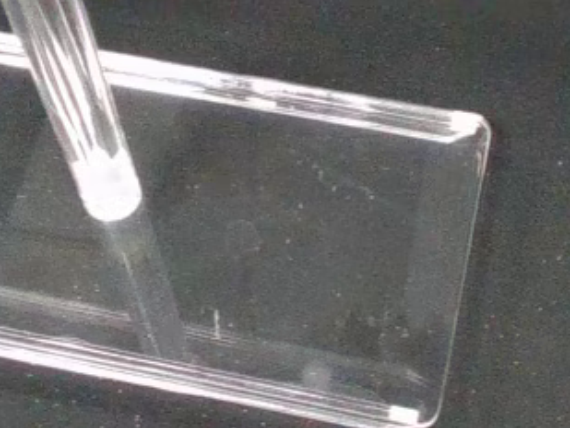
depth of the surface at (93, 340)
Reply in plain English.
0.297 m.

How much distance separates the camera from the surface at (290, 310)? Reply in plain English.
Looks like 0.298 m.

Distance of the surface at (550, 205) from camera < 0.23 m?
Nope

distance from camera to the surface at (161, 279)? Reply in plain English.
It's roughly 0.305 m from the lens.

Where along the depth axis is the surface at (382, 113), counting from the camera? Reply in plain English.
0.329 m from the camera.

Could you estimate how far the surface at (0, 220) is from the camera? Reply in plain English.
I'd estimate 0.316 m.

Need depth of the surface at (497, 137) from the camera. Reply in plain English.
Maybe 0.324 m.

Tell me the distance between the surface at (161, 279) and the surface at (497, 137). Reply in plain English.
roughly 0.105 m

